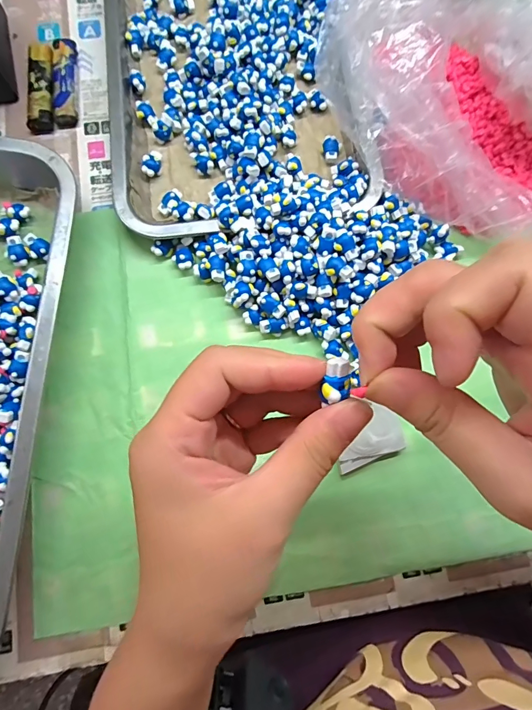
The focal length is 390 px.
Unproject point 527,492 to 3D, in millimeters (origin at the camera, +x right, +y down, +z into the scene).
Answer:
(80, 42, 118)

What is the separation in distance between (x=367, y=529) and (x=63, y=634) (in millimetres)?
212

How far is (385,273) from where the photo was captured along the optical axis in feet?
0.925

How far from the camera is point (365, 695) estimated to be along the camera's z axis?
17.3cm

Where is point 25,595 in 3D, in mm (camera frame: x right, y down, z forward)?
(-159, 159, 256)

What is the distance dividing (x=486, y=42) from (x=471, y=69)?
1.9cm

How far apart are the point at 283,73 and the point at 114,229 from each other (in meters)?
0.207

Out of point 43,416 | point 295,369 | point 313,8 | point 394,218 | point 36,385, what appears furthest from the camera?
point 313,8

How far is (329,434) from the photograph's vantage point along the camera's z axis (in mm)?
145

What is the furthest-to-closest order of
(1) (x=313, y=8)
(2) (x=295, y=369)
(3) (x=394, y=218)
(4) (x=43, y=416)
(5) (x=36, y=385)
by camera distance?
(1) (x=313, y=8)
(3) (x=394, y=218)
(4) (x=43, y=416)
(5) (x=36, y=385)
(2) (x=295, y=369)

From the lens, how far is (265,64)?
12.83 inches

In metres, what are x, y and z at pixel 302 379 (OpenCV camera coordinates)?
(0.014, 0.009, 0.147)

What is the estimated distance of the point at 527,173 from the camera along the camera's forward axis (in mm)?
318

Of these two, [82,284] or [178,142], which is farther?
[178,142]

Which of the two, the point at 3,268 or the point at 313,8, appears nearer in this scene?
the point at 3,268

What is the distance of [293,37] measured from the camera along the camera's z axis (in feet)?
1.121

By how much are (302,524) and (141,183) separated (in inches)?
11.46

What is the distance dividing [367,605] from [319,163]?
1.113 ft

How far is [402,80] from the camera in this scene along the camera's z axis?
257mm

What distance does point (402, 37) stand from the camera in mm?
252

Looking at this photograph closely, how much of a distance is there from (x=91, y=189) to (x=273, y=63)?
18.6 cm

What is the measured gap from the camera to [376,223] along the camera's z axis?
286 mm

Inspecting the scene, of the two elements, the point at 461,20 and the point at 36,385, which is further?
the point at 461,20
